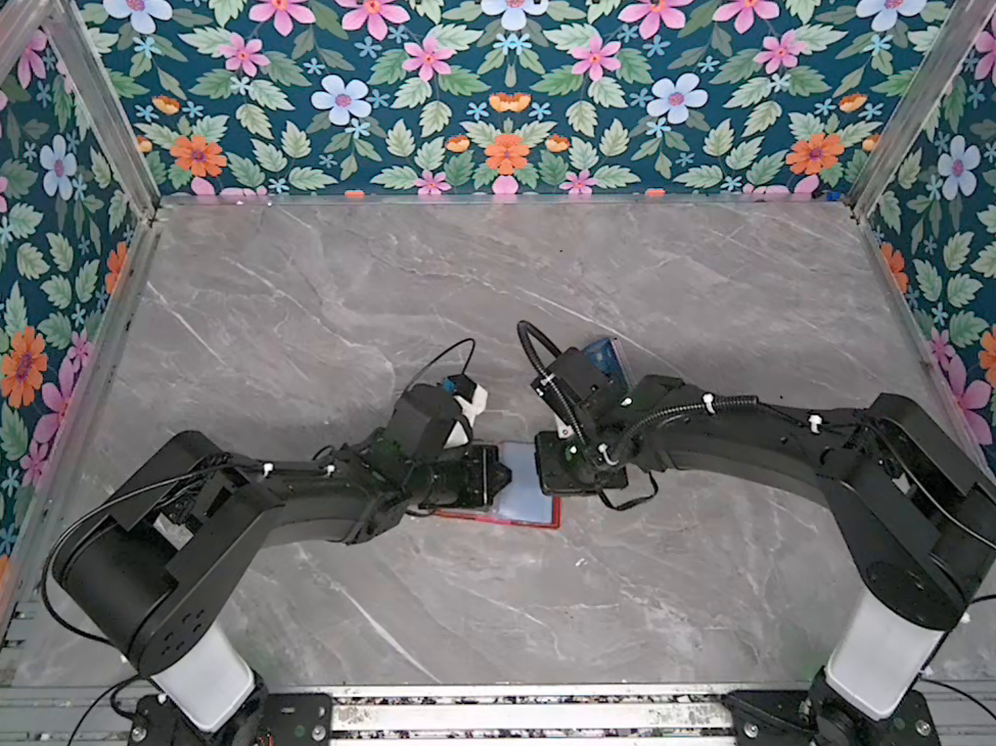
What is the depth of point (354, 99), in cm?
112.1
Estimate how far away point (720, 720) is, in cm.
76.8
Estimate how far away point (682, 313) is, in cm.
109.3
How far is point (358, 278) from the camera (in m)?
1.140
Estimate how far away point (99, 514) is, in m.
0.488
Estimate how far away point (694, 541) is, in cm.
88.2
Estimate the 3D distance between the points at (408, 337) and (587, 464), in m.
0.371
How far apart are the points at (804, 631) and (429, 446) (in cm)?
47.6
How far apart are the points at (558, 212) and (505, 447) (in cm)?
43.6
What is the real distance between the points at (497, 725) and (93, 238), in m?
0.870
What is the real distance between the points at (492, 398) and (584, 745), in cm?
40.7
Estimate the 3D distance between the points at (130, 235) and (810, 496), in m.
1.093
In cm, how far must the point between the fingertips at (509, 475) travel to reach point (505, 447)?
4.3
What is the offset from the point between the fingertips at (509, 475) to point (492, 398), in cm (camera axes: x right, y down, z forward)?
-1.8, -7.7, 10.0
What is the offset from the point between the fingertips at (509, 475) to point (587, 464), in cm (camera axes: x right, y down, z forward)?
7.4, -4.7, -13.0
